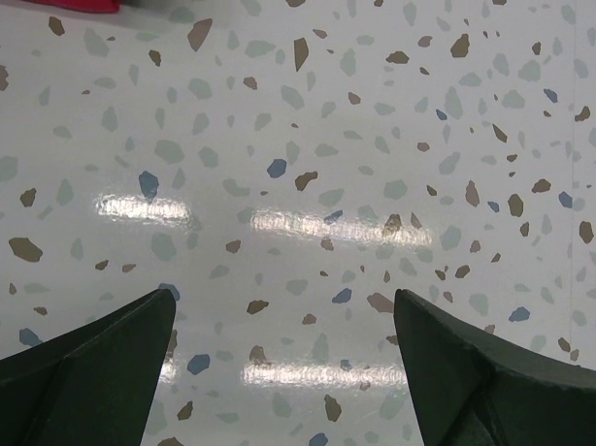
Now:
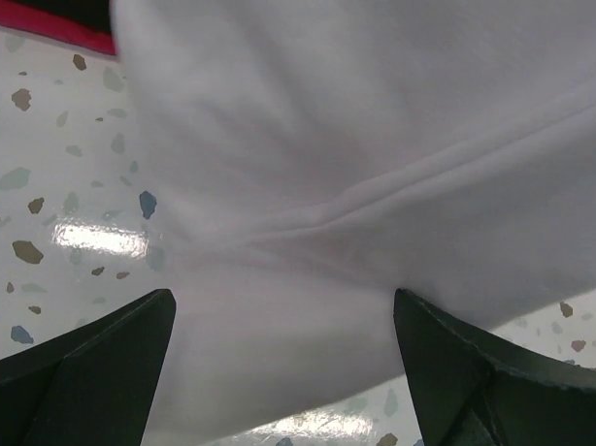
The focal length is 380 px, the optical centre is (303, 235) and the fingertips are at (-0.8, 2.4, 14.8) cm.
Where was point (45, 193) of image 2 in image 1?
[36, 183]
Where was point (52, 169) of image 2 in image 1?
[41, 155]
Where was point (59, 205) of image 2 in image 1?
[53, 195]
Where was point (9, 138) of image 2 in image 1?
out of view
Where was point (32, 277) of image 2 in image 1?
[34, 276]
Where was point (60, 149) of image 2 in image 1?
[47, 132]
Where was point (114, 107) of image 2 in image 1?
[100, 76]
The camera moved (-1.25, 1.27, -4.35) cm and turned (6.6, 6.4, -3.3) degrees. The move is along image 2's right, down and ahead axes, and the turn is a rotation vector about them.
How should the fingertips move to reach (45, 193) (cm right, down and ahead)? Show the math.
In image 1: (36, 183)
Lens distortion: small
With the camera's turn undone = (36, 183) rotated by (-6.6, -6.4, 3.3) degrees = (-27, 207)
Shift in x = -27 - 45 = -72 px
Pixels from centre = -27 - 303 = -330 px
Depth = (focal length * move right - pixels from centre * move ahead) / shift = (380 * (-1.25) - (-330) * (-4.35)) / (-72) = (-475 - 1435.5) / (-72) = -1910.5 / (-72) = 26.5 cm
Right of the camera ≈ -18.3 cm
Down from the camera ≈ -3.0 cm
Offset = (right, down, depth) - fingertips = (-18.3, -3.0, 26.5) - (-0.8, 2.4, 14.8) = (-17.5, -5.4, 11.7) cm
Between the fingers? no
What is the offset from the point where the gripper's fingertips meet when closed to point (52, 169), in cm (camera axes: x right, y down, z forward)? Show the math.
In image 1: (41, 155)
Lens distortion: small
With the camera's turn undone = (41, 155) rotated by (-6.6, -6.4, 3.3) degrees = (-16, 178)
Shift in x = -16 - 52 = -68 px
Pixels from centre = -16 - 303 = -319 px
Depth = (focal length * move right - pixels from centre * move ahead) / shift = (380 * (-1.25) - (-319) * (-4.35)) / (-68) = (-475 - 1387.65) / (-68) = -1862.65 / (-68) = 27.4 cm
Right of the camera ≈ -18.3 cm
Down from the camera ≈ -4.9 cm
Offset = (right, down, depth) - fingertips = (-18.3, -4.9, 27.4) - (-0.8, 2.4, 14.8) = (-17.5, -7.3, 12.6) cm
Between the fingers? no
